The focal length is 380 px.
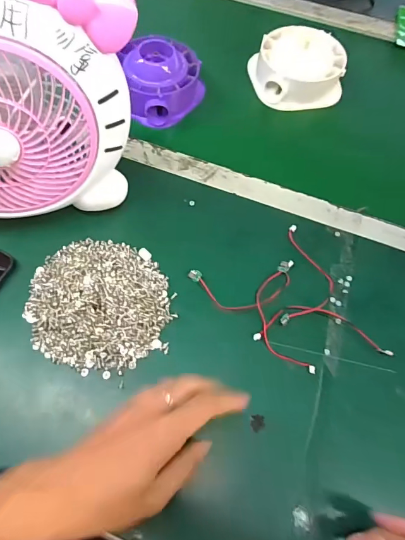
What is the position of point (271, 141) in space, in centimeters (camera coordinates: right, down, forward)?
(11.3, -22.3, 66.4)

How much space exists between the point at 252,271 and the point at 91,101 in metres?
0.253

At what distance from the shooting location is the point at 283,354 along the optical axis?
0.428 meters

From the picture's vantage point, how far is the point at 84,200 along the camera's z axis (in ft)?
1.419

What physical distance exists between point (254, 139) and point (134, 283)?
366mm

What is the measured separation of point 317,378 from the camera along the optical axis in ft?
1.383

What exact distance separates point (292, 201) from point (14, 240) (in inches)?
14.04

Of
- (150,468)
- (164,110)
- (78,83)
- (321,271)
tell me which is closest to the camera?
(150,468)

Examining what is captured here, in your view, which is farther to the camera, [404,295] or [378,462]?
[404,295]

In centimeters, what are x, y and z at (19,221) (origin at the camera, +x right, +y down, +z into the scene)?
(-23.1, -6.1, 44.7)

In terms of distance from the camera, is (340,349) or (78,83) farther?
(340,349)

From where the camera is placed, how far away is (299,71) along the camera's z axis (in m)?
0.579

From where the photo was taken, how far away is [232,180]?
51.5cm

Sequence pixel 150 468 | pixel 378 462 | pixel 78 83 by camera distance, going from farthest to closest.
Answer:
pixel 378 462, pixel 78 83, pixel 150 468

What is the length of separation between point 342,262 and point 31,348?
1.232 feet

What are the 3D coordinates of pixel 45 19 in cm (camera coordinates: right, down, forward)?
(-12.3, -19.6, 27.5)

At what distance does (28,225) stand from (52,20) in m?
0.242

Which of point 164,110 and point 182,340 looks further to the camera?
point 164,110

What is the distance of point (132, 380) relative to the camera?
39.3 centimetres

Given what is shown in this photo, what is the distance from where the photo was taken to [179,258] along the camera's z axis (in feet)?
1.502

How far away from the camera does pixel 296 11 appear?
2.315 feet

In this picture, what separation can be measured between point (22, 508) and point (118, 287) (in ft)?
0.700

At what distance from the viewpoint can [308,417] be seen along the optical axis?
40.6 cm
